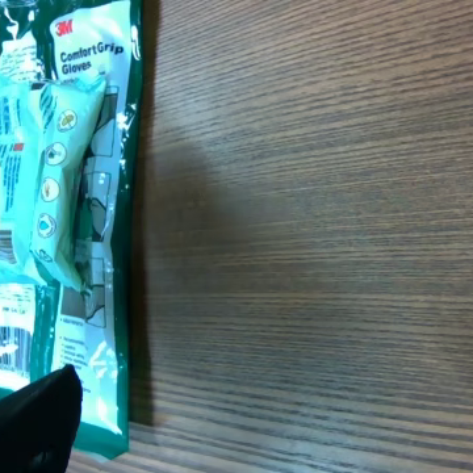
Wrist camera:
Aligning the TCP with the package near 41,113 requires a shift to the left.
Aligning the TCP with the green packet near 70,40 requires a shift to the left.
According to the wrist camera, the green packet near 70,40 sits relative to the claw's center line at 7 cm up.
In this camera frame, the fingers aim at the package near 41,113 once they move up.
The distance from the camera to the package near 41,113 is 23 cm.
